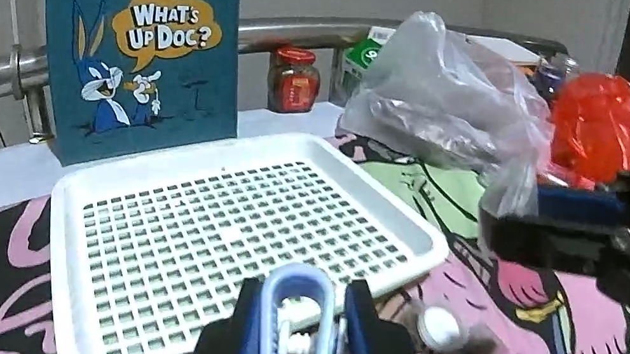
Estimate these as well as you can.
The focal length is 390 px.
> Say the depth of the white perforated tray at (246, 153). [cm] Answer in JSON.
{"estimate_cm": 46.0}
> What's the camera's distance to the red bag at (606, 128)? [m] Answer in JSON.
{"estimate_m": 0.385}
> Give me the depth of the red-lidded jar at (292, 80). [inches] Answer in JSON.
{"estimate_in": 24.4}
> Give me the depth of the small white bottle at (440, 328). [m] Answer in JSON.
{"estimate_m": 0.263}
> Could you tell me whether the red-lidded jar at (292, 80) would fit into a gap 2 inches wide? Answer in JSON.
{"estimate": false}
